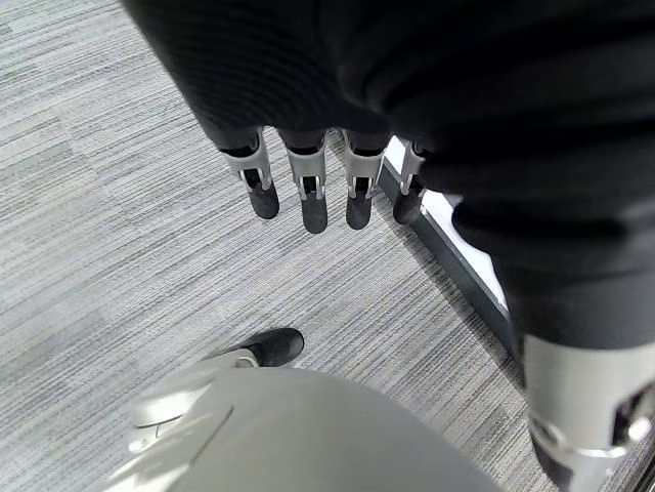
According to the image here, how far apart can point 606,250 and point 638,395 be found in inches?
1.47

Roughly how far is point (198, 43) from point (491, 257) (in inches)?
2.85

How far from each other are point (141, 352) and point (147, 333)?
0.028m

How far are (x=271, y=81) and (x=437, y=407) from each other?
1.945 feet

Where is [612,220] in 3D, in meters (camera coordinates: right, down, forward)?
(0.042, -0.007, 0.049)

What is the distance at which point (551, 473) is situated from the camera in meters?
0.082

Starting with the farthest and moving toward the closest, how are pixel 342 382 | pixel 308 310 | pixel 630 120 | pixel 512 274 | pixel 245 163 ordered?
pixel 308 310
pixel 342 382
pixel 245 163
pixel 512 274
pixel 630 120

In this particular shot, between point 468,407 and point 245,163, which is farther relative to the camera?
point 468,407

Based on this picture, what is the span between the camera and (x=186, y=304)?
51.5 centimetres

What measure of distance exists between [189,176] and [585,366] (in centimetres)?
59.8

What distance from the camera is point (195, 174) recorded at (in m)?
0.556

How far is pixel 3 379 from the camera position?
1.447ft

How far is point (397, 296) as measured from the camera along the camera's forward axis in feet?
1.926

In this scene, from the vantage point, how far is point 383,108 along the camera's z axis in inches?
2.44

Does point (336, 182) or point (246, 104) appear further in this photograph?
point (336, 182)

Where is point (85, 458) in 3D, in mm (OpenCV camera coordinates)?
(-349, 272, 447)

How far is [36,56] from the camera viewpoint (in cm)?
53.7

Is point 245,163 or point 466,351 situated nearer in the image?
point 245,163

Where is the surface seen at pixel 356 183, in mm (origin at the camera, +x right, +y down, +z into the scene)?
(11, -40, 160)

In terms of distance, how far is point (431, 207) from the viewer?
52.3cm

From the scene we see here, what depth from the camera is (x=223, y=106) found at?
0.260ft

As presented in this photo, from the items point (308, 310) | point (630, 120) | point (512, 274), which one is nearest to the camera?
point (630, 120)

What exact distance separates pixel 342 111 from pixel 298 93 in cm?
1.2
